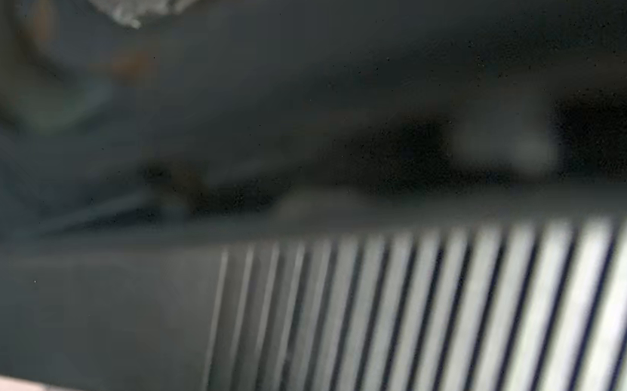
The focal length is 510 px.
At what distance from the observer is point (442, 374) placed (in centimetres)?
6.8

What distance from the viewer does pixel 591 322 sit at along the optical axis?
71 millimetres

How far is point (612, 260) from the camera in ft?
0.232

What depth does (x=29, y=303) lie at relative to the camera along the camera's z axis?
5.7 cm

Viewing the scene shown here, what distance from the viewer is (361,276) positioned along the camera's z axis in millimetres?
63

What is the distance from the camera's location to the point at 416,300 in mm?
66

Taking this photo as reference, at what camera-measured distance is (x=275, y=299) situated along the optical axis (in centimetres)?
6.2
